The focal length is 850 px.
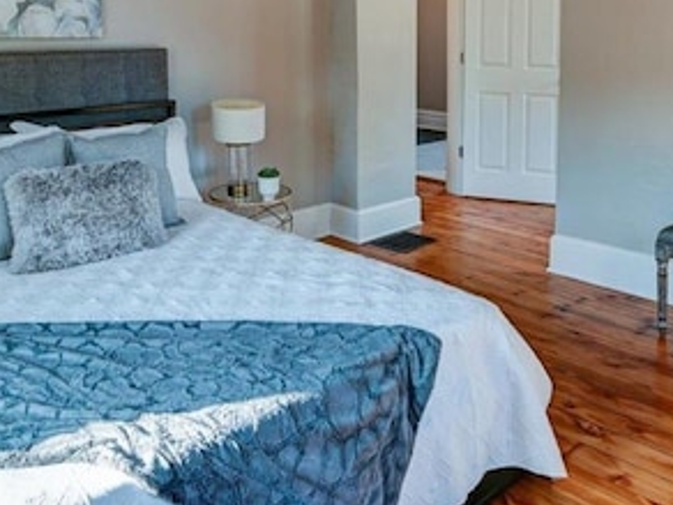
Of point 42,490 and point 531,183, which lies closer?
point 42,490

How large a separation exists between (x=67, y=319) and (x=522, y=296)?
8.61 feet

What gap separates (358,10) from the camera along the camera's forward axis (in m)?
5.07

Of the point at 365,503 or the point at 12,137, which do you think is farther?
the point at 12,137

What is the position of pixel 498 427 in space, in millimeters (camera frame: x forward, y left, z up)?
(2550, -477, -512)

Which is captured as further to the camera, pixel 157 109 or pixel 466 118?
pixel 466 118

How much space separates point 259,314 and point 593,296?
8.15 ft

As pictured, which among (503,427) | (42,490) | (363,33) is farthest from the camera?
(363,33)

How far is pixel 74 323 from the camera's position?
2.41 m

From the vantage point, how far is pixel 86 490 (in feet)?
5.33

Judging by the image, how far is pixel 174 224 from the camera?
11.4 ft

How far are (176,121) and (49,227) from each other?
1.23m

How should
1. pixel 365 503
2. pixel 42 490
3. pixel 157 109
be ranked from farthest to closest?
pixel 157 109
pixel 365 503
pixel 42 490

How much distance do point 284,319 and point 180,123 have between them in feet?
5.97

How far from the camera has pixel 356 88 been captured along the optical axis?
5.18 m

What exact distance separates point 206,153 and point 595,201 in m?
2.14

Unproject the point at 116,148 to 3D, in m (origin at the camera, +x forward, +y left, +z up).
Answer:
(3.38, 0.89, 0.42)

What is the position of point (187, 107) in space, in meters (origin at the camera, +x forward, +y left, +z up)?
(4.56, 0.81, 0.79)

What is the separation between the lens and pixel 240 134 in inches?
171

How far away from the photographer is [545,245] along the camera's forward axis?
17.6ft

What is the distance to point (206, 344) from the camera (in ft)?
7.44

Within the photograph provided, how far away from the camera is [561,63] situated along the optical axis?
4540 mm

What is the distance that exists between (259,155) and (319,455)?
3.20 metres
